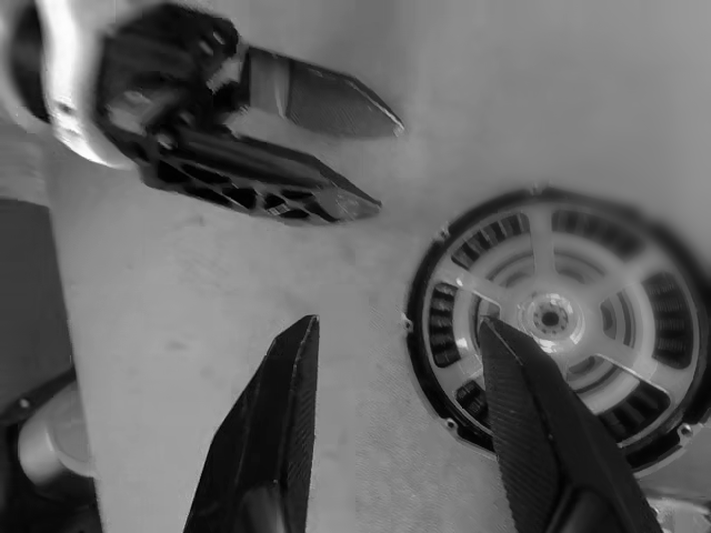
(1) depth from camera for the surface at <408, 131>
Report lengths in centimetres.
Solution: 18.2 cm
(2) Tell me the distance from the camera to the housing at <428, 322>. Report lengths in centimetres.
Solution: 14.2 cm
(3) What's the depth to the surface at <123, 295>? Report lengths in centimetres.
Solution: 21.8 cm
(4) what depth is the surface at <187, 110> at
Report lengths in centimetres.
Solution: 13.9 cm
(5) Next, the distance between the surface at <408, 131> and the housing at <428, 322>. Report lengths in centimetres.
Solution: 8.4 cm
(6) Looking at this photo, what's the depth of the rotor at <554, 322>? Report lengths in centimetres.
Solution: 12.3 cm
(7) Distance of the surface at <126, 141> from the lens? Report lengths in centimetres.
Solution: 13.8 cm
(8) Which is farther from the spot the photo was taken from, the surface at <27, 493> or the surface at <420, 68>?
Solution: the surface at <27, 493>
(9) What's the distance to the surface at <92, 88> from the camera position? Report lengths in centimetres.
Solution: 13.0 cm
